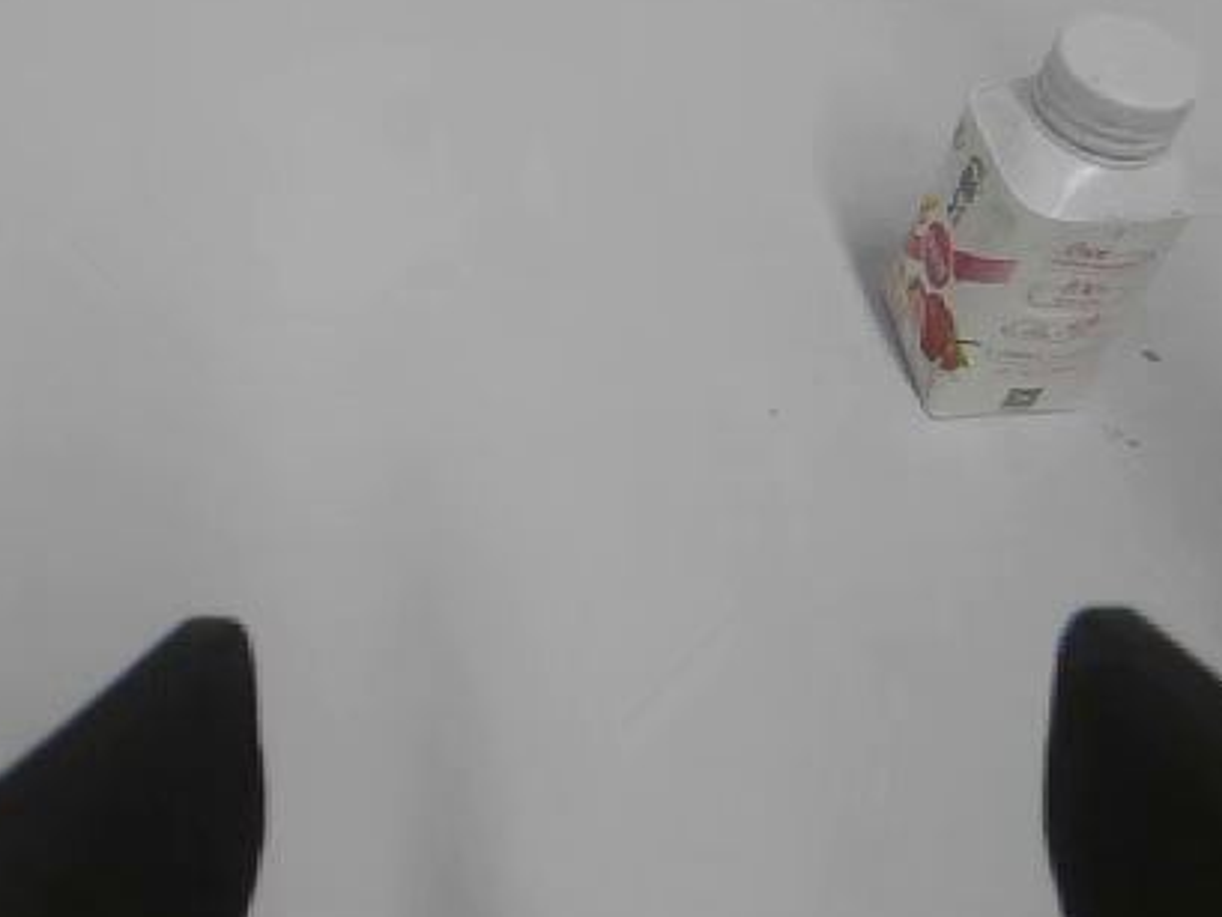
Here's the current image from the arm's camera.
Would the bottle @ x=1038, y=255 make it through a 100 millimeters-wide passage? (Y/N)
Y
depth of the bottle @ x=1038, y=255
The depth is 37.4 centimeters.
